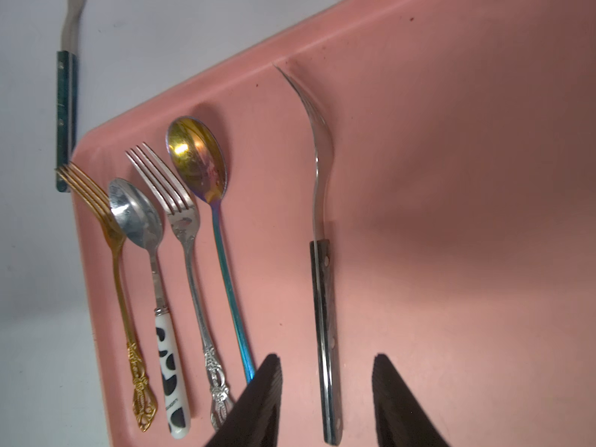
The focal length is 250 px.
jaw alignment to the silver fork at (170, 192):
11.8 cm to the left; 2.2 cm up
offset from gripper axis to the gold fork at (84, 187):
19.3 cm to the left; 2.2 cm up
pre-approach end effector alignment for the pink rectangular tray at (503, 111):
9.3 cm to the right; 7.7 cm up
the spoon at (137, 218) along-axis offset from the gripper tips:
11.2 cm
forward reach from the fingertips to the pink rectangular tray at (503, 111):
8.3 cm
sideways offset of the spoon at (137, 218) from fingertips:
14.6 cm to the left
